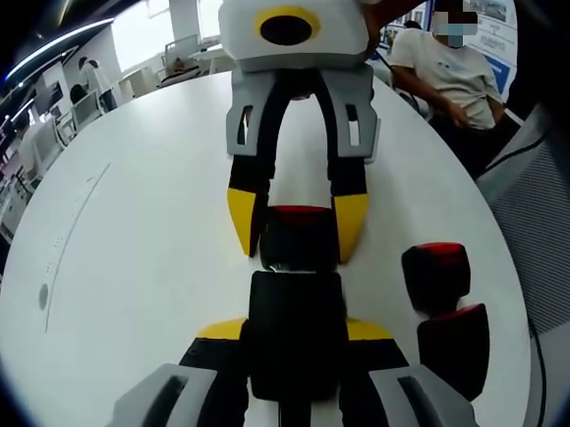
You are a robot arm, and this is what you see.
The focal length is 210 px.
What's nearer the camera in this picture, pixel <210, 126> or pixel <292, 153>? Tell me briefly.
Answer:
Of pixel <210, 126> and pixel <292, 153>, the lower depth value goes to pixel <292, 153>.
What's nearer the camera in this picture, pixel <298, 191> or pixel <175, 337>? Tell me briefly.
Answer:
Of pixel <298, 191> and pixel <175, 337>, the lower depth value goes to pixel <175, 337>.
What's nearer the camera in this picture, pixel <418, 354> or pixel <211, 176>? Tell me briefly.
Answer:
Of pixel <418, 354> and pixel <211, 176>, the lower depth value goes to pixel <418, 354>.
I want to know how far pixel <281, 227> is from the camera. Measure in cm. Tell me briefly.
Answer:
Pixel <281, 227> appears at a camera distance of 13.8 cm.
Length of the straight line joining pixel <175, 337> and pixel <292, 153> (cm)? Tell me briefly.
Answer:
The distance separating pixel <175, 337> and pixel <292, 153> is roughly 21.2 cm.
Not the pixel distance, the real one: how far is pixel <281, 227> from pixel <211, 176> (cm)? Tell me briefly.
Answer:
The direct distance between pixel <281, 227> and pixel <211, 176> works out to 11.9 cm.
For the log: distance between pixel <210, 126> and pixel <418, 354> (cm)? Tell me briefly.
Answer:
The distance of pixel <210, 126> from pixel <418, 354> is about 36.6 cm.
